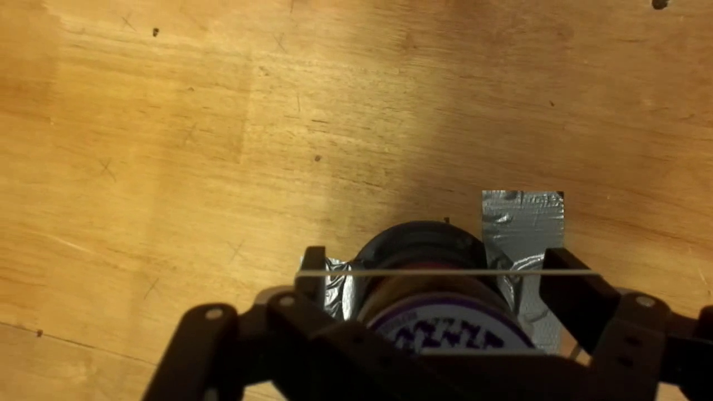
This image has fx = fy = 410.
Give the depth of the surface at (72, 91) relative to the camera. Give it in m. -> 0.288m.
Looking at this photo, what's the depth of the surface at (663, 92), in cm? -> 23.8cm.
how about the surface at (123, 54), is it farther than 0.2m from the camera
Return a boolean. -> True
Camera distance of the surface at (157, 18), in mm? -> 277mm.
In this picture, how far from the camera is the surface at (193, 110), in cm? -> 27.7cm.
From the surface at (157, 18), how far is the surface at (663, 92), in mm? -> 322mm.
